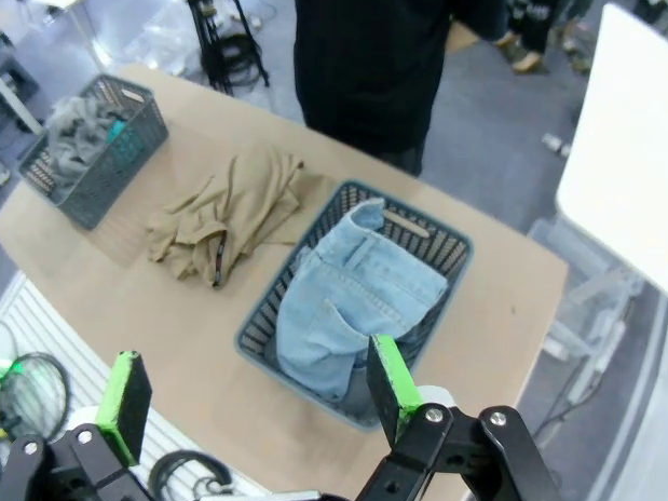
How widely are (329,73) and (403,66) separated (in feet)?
0.43

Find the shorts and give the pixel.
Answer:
(352, 313)

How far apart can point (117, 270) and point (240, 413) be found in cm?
37.5

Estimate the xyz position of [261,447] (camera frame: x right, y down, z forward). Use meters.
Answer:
(-0.112, 0.302, 0.543)

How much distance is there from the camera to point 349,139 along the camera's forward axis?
0.78 meters

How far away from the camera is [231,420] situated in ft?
1.85

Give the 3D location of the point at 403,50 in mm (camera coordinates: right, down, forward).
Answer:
(105, -306, 540)

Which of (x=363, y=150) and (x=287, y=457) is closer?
(x=287, y=457)

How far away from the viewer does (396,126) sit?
711 mm

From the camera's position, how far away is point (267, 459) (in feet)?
1.76

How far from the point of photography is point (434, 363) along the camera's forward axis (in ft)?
1.90

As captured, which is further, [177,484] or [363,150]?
[363,150]

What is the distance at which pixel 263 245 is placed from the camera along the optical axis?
66.3 cm

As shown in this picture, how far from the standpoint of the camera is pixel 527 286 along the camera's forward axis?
1.997ft

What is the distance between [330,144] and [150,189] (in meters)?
0.38

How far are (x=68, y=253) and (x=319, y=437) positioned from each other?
2.127 ft

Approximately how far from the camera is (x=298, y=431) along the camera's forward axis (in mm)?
547

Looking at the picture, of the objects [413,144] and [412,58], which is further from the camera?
[413,144]
